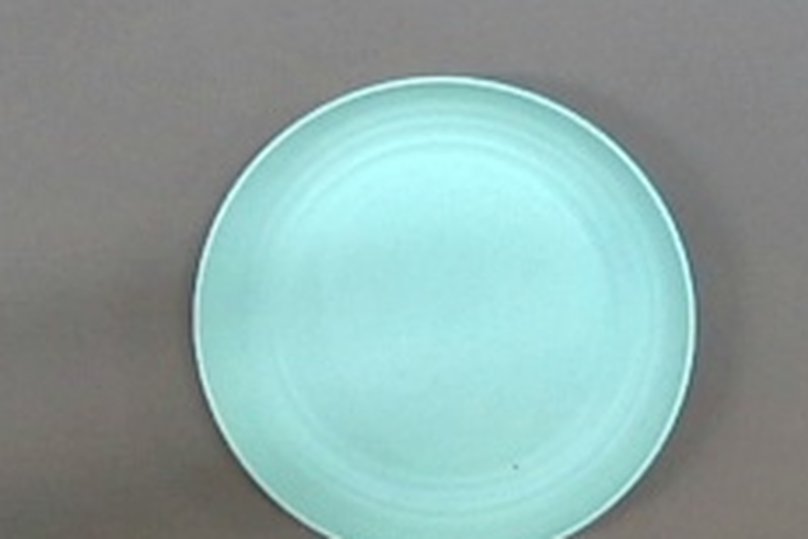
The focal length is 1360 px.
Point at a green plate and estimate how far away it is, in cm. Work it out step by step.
Position in the image: (442, 271)
Edge pixels: (197, 322), (694, 322)
Size in pixels = 694 − 197 = 497 px
Physical size ≈ 22.3 cm
Distance from the camera = focal length × physical size / size in pixels = 1360 × 22.3 / 497 = 61.0 cm
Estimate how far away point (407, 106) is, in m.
0.600
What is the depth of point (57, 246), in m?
0.629
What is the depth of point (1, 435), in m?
0.646
